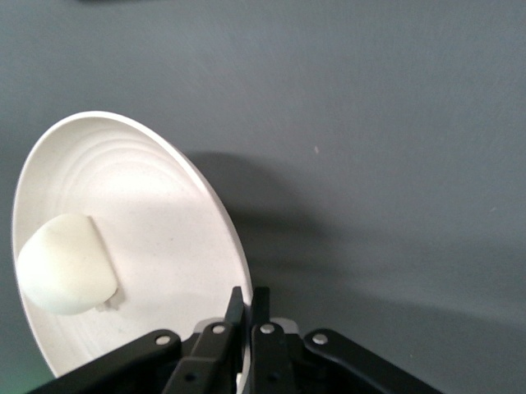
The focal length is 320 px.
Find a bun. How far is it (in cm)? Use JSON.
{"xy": [63, 264], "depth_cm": 20.4}
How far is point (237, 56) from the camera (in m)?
0.215
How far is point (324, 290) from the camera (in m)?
0.224
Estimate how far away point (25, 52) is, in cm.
27.0
